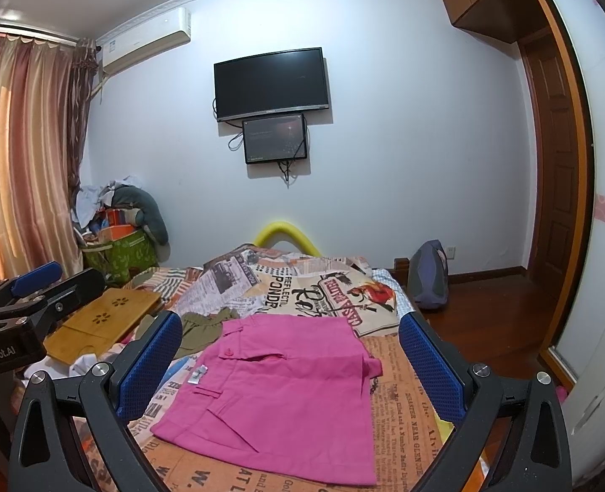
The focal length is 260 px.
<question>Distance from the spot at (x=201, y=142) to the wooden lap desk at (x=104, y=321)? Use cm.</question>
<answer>About 135 centimeters apart.</answer>
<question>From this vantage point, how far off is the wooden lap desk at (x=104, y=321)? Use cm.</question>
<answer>That's 72 centimeters.</answer>
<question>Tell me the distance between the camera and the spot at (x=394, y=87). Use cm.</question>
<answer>Close to 143 centimeters.</answer>
